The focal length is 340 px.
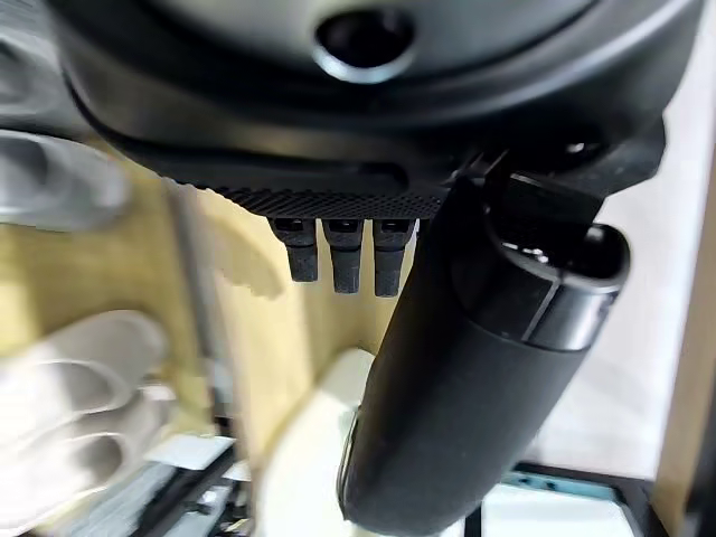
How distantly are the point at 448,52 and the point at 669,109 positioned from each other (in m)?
0.453

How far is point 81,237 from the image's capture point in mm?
441

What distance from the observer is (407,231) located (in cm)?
12.9

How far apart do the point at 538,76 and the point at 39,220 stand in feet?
1.719

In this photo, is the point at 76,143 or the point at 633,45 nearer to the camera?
the point at 633,45

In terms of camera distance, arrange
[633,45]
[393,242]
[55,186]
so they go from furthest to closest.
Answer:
[55,186] > [393,242] > [633,45]

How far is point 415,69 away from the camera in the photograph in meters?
0.042

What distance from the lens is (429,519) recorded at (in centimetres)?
7.8

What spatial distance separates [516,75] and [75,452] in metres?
0.556

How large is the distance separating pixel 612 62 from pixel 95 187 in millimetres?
546

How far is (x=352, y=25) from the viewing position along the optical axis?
39mm

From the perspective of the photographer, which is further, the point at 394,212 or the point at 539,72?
the point at 394,212

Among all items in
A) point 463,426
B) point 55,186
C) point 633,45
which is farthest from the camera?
point 55,186

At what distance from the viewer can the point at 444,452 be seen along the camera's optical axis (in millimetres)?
66

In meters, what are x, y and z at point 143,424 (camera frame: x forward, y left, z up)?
(0.448, 0.305, -0.189)

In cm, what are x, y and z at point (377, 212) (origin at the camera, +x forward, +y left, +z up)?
(8.0, -0.1, 1.7)

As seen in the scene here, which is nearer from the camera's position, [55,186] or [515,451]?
[515,451]

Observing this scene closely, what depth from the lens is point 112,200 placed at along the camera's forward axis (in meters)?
0.451

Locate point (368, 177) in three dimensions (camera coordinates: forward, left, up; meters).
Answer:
(0.056, 0.001, 0.017)

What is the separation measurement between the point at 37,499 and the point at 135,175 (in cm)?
40.2

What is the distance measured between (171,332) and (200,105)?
583 millimetres

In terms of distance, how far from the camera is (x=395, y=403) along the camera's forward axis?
0.068 meters

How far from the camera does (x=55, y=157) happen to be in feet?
1.179
